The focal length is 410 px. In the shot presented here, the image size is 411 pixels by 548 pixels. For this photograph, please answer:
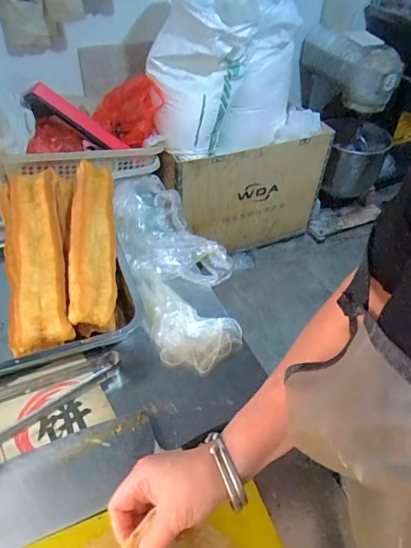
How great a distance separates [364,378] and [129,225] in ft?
1.624

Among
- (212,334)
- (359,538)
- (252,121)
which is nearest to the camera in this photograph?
(359,538)

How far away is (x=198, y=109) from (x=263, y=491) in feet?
3.870

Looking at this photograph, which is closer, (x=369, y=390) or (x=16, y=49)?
(x=369, y=390)

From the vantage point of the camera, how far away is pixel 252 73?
4.705ft

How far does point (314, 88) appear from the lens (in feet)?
5.950

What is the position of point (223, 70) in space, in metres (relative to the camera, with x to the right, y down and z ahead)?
(0.060, -0.660, 1.314)

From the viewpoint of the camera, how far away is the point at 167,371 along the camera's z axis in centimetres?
53.5

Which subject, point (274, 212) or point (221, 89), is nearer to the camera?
point (221, 89)

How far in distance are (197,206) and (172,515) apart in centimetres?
127.1

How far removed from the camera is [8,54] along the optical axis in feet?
3.707

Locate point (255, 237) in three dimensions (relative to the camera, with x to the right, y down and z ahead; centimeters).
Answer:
(21.9, -16.0, 180.1)

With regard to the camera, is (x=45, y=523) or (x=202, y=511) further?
(x=45, y=523)

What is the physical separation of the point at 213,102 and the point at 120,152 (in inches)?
14.12

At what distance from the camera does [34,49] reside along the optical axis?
3.979 feet

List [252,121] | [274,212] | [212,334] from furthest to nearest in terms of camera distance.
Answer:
[274,212] → [252,121] → [212,334]

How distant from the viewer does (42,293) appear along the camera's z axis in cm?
52.0

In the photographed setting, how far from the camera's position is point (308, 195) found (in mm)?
1798

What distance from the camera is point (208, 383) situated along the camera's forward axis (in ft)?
1.716

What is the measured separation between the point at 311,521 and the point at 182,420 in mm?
164

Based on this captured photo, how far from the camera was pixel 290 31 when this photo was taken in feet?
4.791

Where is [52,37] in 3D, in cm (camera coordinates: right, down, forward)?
(-45.2, -70.0, 120.9)
